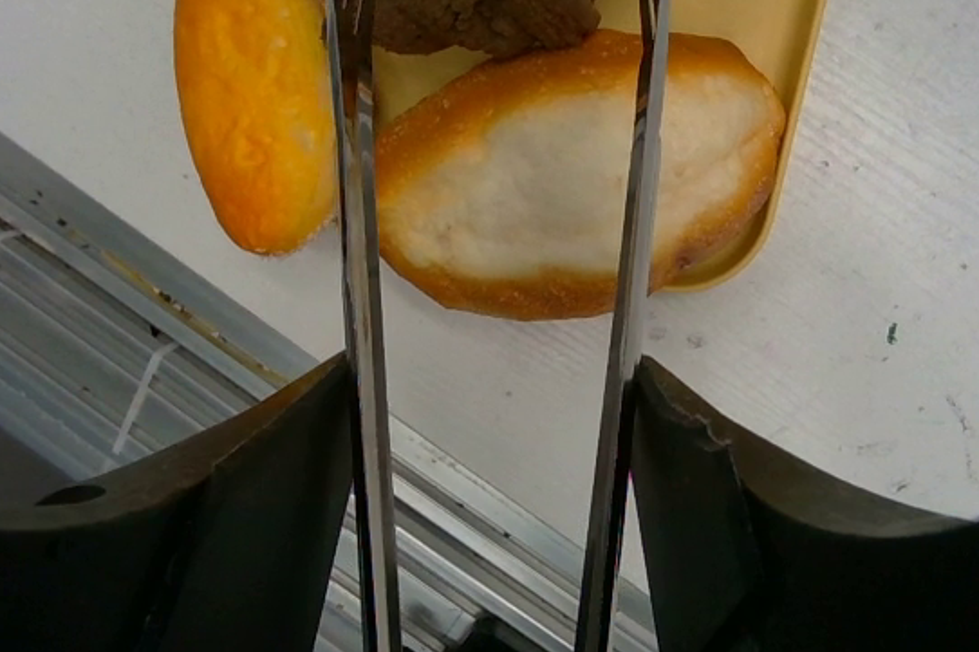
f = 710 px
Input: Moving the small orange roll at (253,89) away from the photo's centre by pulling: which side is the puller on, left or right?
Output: left
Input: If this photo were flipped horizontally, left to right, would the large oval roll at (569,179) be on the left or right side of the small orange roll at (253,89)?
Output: left
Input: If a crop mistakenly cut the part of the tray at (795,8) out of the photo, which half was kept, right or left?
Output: left
